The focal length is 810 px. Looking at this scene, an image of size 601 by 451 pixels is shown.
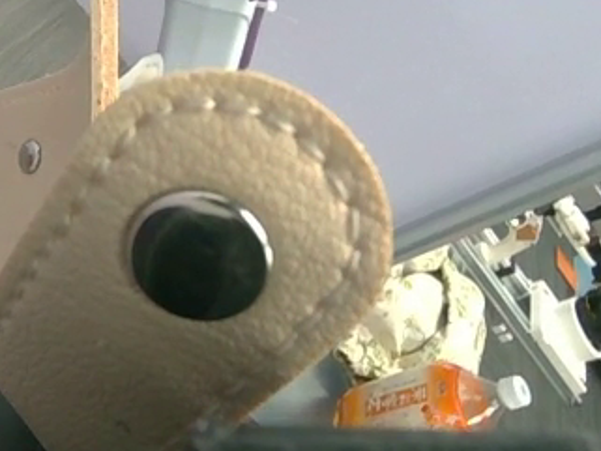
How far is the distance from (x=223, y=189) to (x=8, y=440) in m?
0.034

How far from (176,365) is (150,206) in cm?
1.4

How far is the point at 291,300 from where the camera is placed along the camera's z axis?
64 mm

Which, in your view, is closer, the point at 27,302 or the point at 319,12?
the point at 27,302

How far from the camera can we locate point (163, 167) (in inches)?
2.38

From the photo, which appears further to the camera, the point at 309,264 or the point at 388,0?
the point at 388,0

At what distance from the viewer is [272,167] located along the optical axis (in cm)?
6.2

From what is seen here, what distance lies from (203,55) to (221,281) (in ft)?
1.527

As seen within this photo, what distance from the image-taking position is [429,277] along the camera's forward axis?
3.502ft

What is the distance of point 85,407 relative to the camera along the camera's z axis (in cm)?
6.7

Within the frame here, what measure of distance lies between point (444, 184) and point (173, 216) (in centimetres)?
89.1

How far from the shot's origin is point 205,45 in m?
0.505

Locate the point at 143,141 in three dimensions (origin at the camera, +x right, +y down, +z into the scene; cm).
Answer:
(-1.2, -0.6, 6.0)

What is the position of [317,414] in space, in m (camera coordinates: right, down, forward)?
(0.014, 0.210, 0.933)

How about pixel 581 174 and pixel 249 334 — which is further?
pixel 581 174

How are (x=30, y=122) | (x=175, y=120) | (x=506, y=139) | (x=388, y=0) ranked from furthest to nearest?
1. (x=506, y=139)
2. (x=388, y=0)
3. (x=30, y=122)
4. (x=175, y=120)

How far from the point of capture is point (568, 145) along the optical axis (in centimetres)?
88.7

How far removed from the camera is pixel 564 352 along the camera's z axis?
154.9 centimetres

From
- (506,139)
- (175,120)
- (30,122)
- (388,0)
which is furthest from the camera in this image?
(506,139)

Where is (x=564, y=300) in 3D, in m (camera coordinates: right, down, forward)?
(0.468, 0.136, 1.637)

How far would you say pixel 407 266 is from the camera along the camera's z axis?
1039 mm
